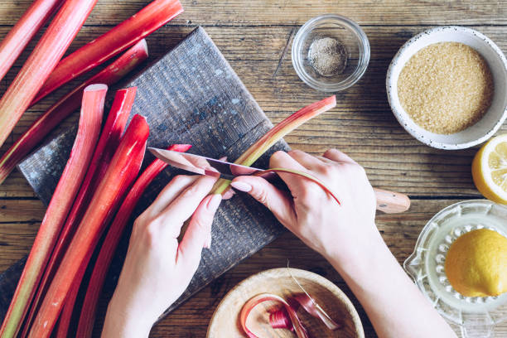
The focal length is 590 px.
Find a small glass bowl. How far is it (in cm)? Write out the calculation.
Position in the image: (345, 38)
Endpoints: (292, 58), (369, 45)
Size in the image = sqrt((369 - 292)^2 + (58 - 45)^2) = 78 px
True size ≈ 6.6 cm
Distance from the camera = focal length * true size / size in the image = 590 * 6.6 / 78 = 49.9 cm
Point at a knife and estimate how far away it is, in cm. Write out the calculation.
Position in the image: (238, 169)
Endpoints: (148, 149), (409, 206)
Size in the image = sqrt((409 - 148)^2 + (206 - 149)^2) = 267 px
True size ≈ 20.0 cm
Distance from the camera = focal length * true size / size in the image = 590 * 20.0 / 267 = 44.2 cm
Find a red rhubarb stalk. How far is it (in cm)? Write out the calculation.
Position in the image: (89, 186)
Endpoints: (21, 335), (131, 87)
Size in the image = sqrt((131 - 21)^2 + (335 - 87)^2) = 271 px
True size ≈ 21.1 cm
Distance from the camera = focal length * true size / size in the image = 590 * 21.1 / 271 = 45.9 cm
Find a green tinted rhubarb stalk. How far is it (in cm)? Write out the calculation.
Position in the image: (277, 136)
Endpoints: (213, 190), (334, 95)
Size in the image = sqrt((334 - 213)^2 + (190 - 95)^2) = 154 px
True size ≈ 11.9 cm
Distance from the camera = focal length * true size / size in the image = 590 * 11.9 / 154 = 45.6 cm
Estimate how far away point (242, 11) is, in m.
0.50
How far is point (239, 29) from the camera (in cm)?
50.2
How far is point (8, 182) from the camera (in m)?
0.50
